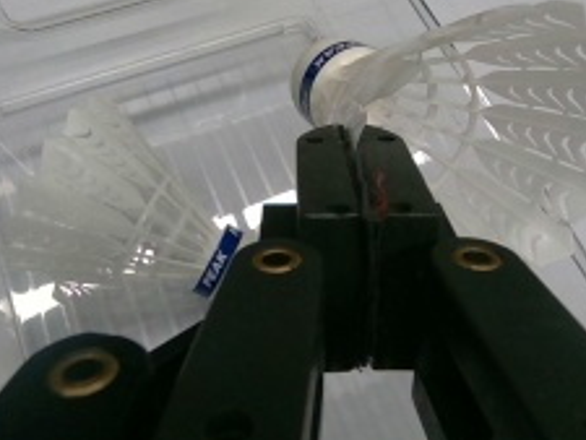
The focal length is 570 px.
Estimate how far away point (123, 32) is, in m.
0.249
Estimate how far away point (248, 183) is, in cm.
22.6
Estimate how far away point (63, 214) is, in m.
0.158
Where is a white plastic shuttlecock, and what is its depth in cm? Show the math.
Location: (105, 225)
Edge pixels: (32, 177), (220, 239)
Apparent span = √((220 − 32)² + (239 − 177)²) = 198 px
Actual span ≈ 5.8 cm
Depth = focal length × actual span / apparent span = 570 × 5.8 / 198 = 16.7 cm
